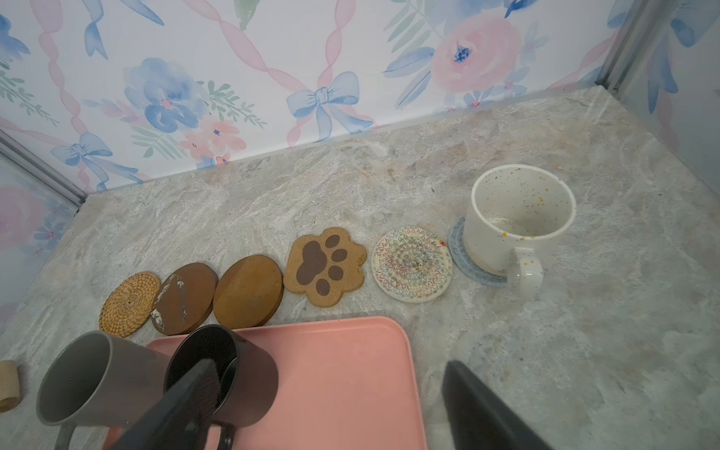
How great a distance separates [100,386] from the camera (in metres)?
0.24

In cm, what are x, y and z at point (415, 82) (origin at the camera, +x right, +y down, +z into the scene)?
(10.0, -24.8, 51.7)

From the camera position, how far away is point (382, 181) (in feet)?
1.56

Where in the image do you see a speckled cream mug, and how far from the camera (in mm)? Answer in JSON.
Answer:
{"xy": [518, 221], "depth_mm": 372}

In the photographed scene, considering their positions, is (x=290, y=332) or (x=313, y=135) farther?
(x=313, y=135)

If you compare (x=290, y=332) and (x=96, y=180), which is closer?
(x=290, y=332)

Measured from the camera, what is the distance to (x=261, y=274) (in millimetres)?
399

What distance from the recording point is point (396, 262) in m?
0.38

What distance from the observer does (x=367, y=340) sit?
0.34m

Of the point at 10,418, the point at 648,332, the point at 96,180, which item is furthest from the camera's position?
the point at 96,180

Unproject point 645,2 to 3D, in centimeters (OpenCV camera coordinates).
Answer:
(41.0, -30.3, 44.5)

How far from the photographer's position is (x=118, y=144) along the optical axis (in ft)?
1.80

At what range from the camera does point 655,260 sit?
13.60 inches

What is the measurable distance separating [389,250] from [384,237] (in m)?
0.02

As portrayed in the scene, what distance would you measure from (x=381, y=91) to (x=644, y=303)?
452mm

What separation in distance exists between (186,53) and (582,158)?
644 millimetres

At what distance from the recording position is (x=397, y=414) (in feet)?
0.96

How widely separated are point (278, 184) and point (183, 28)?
0.28 m
